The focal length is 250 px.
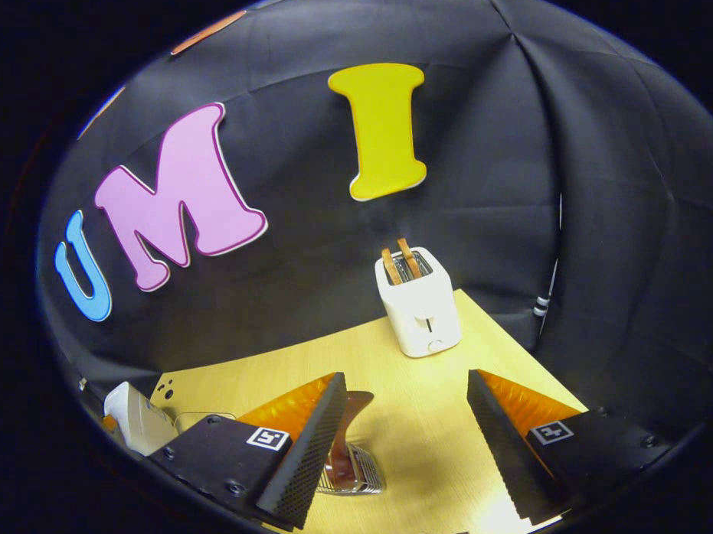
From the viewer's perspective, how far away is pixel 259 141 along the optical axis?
0.331m

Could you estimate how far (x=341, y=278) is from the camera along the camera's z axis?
0.538 metres

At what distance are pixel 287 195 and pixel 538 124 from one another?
523 mm

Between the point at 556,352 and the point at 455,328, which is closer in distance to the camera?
the point at 455,328

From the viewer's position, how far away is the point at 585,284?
355mm

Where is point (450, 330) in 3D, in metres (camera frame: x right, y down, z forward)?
(0.164, 0.130, 0.397)

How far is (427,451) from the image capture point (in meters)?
0.247

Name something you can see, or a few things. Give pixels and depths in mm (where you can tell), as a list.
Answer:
- toaster (420, 311): 375 mm
- wooden spoon (353, 407)
- wire holder (357, 472)

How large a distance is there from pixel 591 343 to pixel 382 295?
545 millimetres

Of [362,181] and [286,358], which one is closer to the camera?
[362,181]

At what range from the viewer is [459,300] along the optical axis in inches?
21.13

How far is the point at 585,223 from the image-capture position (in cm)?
32.1

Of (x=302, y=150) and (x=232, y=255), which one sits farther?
(x=232, y=255)

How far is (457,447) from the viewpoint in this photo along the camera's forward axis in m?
0.234

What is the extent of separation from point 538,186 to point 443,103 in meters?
0.278

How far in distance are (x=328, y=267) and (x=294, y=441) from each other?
453mm

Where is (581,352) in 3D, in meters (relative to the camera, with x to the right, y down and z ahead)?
(0.560, 0.251, 0.385)

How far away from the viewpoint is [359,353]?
20.16 inches
